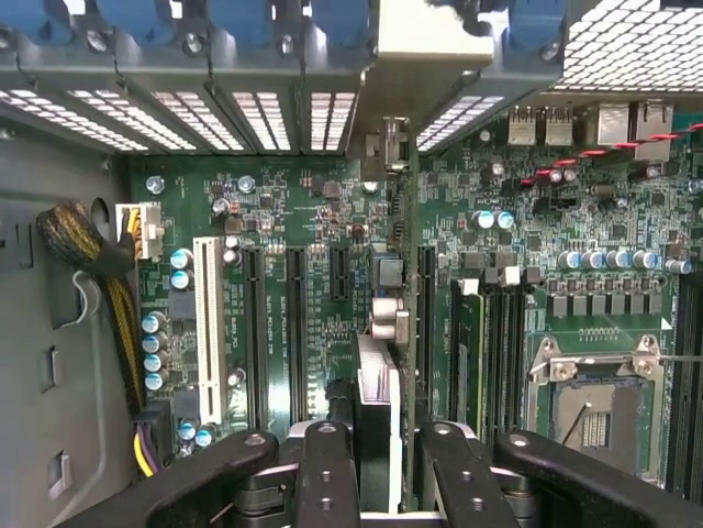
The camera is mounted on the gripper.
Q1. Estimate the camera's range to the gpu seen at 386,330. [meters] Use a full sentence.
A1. From where the picture was taken, the gpu seen at 386,330 is about 0.137 meters away.

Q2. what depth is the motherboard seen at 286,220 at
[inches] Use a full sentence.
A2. The camera sees the motherboard seen at 286,220 at a depth of 8.1 inches.

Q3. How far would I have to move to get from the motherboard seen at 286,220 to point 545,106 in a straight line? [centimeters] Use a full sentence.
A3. The distance from the motherboard seen at 286,220 to point 545,106 is 12.9 centimeters.

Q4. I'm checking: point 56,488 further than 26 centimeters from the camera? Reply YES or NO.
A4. NO

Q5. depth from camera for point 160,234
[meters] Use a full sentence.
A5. The camera is separated from point 160,234 by 0.192 meters.

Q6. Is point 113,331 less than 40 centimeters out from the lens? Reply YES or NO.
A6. YES

